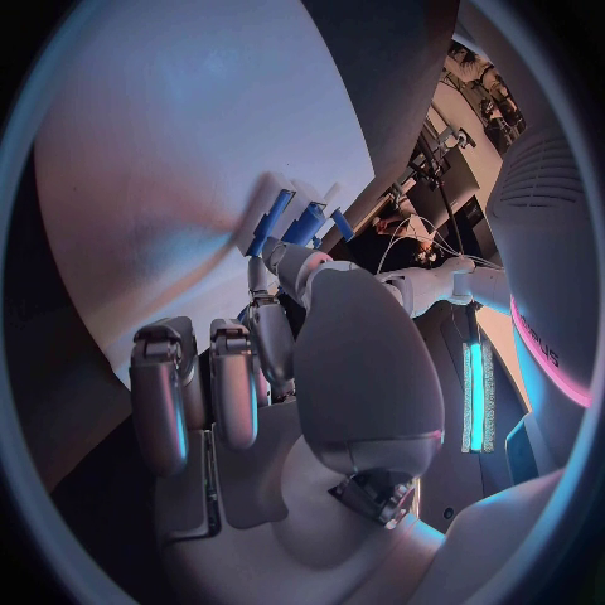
[request] Estimate how far from the lens the spot at pixel <206, 285> is. (in centimetres) Round it.
[reply] Approximately 14 cm
[request] From the camera, how far is the spot at pixel <218, 185>, in centimetres? Round it.
[reply] Approximately 7 cm
[request] Quick one: depth of the spot at pixel <449, 293>, in centimetres? Round it.
[reply] Approximately 37 cm
[request] Looking at this photo, is the spot at pixel <195, 202> or the spot at pixel <392, 170> farther from where the picture was taken?
[reply] The spot at pixel <392, 170>
[request] Distance from camera to the spot at pixel <327, 198>: does it exceed 25 cm? Answer yes or no.
[reply] No
